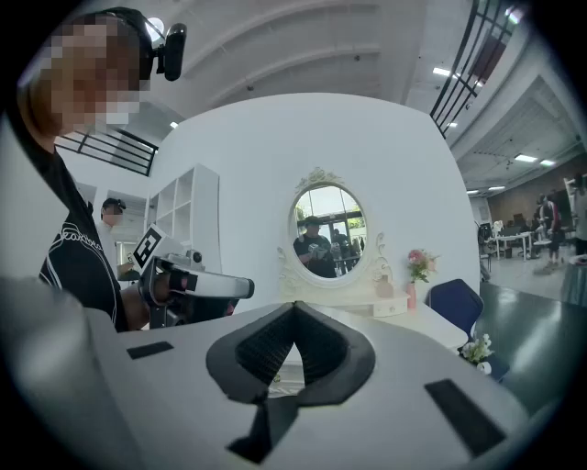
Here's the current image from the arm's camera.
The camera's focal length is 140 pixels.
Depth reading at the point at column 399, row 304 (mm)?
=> 515 millimeters
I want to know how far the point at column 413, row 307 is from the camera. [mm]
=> 516 millimeters
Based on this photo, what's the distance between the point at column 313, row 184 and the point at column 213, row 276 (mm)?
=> 777 millimeters
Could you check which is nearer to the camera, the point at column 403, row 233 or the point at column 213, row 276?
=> The point at column 213, row 276
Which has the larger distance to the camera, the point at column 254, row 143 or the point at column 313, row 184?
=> The point at column 254, row 143
